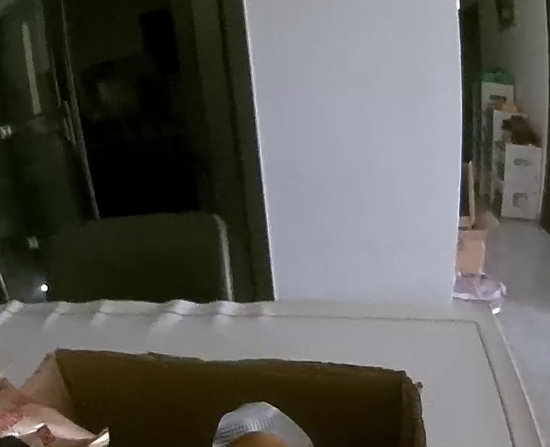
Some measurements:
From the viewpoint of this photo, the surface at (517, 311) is 1.89 meters away.
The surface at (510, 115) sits 3.23 meters from the camera.
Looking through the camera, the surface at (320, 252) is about 1.41 meters away.
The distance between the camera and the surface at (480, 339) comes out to 0.49 meters.
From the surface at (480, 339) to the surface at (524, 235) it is 2.82 meters.
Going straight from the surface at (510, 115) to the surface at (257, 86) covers 2.82 meters.
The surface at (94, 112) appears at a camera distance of 1.54 meters.
